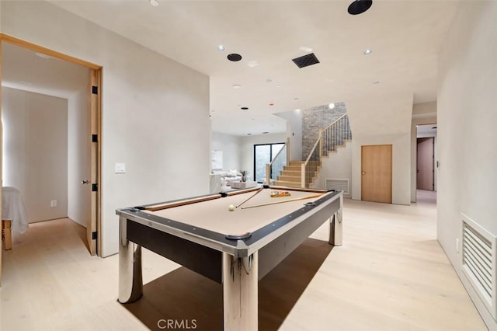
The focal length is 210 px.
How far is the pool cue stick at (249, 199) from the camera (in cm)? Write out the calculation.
Edges: (235, 208), (263, 187)
Physical span ≈ 45.0 cm
Apparent span = √((263 − 235)² + (208 − 187)²) = 35 px
Distance from the camera = focal length × physical span ÷ apparent span = 210 × 45.0 ÷ 35 = 270.0 cm
